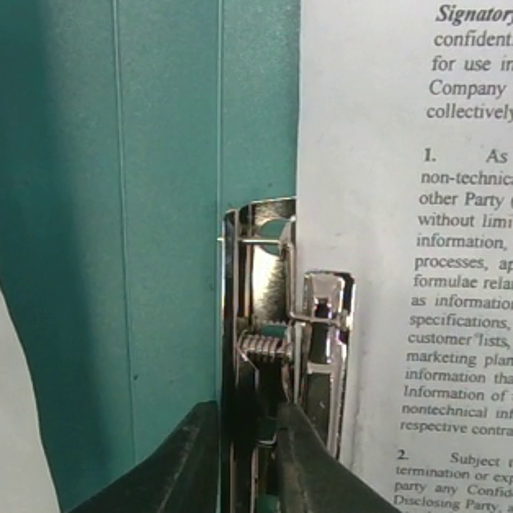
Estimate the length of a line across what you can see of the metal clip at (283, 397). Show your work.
Actual size ≈ 2.7 cm
Endpoints: (223, 397), (342, 398)
Size in the image = √((342 − 223)² + (398 − 397)²) = 119 px
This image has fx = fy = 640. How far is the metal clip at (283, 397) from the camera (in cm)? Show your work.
Distance from the camera = focal length × actual size / size in the image = 640 × 2.7 / 119 = 14.5 cm
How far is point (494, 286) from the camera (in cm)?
13.6
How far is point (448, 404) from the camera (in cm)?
14.6
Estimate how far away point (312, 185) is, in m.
0.132
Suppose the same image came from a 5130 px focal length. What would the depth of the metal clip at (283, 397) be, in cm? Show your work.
Distance from the camera = focal length × actual size / size in the image = 5130 × 2.7 / 119 = 116.4 cm
